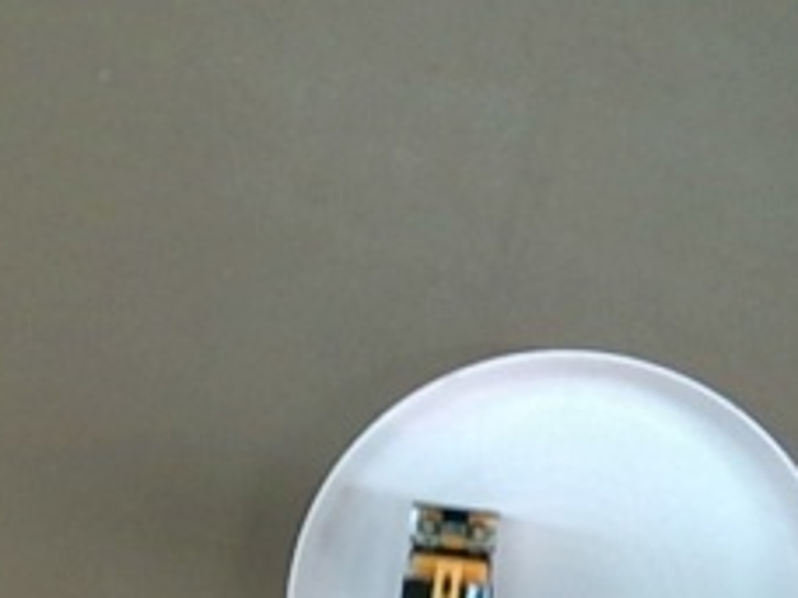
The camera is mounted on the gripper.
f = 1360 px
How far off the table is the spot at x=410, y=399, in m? 0.016 m.
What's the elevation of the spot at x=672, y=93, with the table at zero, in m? 0.000 m.
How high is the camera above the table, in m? 0.471 m.
